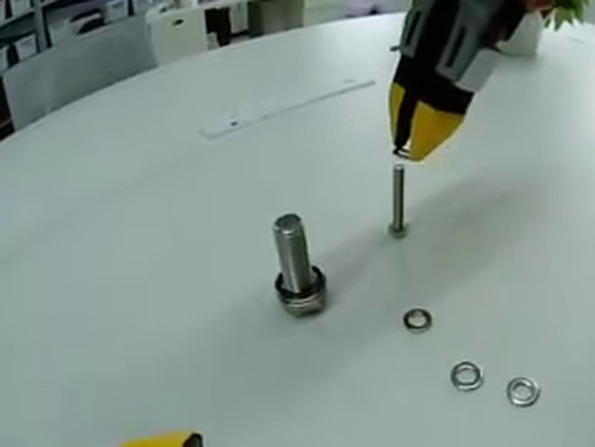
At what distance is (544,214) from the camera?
1.099ft

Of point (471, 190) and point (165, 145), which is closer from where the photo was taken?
point (471, 190)

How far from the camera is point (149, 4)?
378.5cm

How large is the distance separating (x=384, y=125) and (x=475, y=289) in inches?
11.93

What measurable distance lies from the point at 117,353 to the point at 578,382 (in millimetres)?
313

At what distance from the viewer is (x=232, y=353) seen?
0.867 feet

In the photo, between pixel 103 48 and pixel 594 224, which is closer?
pixel 594 224

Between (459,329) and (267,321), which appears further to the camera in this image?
(267,321)

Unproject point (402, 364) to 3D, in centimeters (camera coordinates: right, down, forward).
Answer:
(6.1, 8.5, 23.6)

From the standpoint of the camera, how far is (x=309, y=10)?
3.01 metres

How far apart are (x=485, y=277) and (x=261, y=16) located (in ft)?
11.26

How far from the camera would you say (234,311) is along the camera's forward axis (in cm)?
29.4

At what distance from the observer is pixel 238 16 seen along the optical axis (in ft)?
11.02

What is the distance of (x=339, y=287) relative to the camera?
29.8cm

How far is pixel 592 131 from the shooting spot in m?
0.48

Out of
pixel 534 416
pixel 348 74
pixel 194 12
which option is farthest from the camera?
pixel 194 12

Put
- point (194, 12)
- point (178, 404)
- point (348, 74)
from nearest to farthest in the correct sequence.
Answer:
point (178, 404)
point (348, 74)
point (194, 12)

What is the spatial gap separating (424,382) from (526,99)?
55.2 cm

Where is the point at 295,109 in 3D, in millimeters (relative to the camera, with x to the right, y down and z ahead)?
(-9, -165, 601)

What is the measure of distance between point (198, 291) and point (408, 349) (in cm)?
16.5

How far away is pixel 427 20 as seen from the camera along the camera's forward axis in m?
0.26

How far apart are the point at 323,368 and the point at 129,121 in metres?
0.60

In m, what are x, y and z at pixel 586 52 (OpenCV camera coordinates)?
(0.782, -0.526, 0.923)
